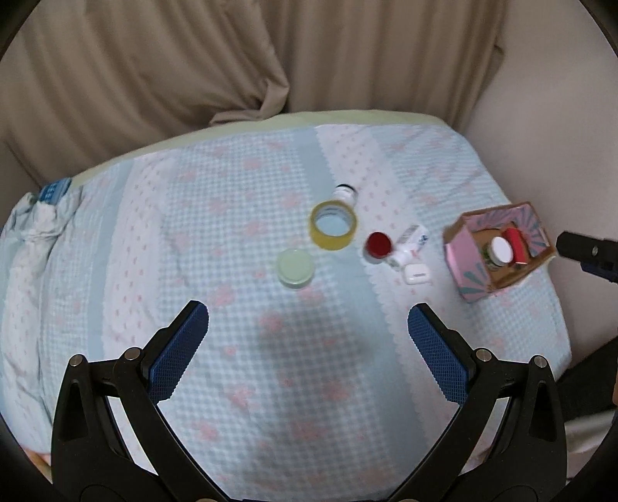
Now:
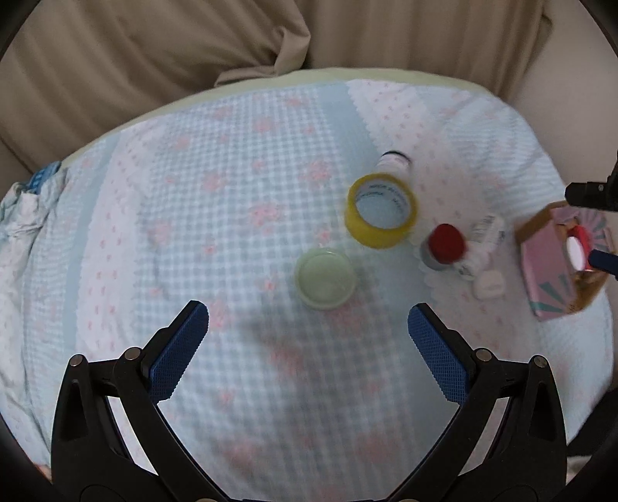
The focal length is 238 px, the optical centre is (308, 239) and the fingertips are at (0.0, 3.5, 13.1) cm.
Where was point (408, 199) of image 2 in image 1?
[351, 217]
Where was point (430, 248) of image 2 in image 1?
[367, 248]
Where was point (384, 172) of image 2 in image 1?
[335, 199]
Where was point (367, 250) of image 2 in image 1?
[324, 251]
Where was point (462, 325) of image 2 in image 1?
[394, 301]
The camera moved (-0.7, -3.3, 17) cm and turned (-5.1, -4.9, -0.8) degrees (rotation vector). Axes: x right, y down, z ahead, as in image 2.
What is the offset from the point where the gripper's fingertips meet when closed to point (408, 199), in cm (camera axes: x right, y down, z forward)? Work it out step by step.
Match in image 1: (351, 217)
Lens distortion: too large to triangulate
Depth by eye ≈ 30.8 cm
Right of the camera ≈ 13.9 cm
Down from the camera ≈ -5.5 cm
From the fingertips = (right, down, depth) - fingertips = (13.9, -5.5, 30.8) - (0.0, 3.5, 13.1) = (13.9, -9.0, 17.7) cm
Between the fingers? no
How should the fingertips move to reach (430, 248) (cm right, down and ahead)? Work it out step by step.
Match in image 1: (367, 248)
Lens distortion: too large to triangulate
Depth by eye ≈ 28.9 cm
Right of the camera ≈ 16.3 cm
Down from the camera ≈ 1.2 cm
From the fingertips = (right, down, depth) - fingertips = (16.3, 1.2, 28.9) - (0.0, 3.5, 13.1) = (16.3, -2.3, 15.8) cm
Between the fingers? no
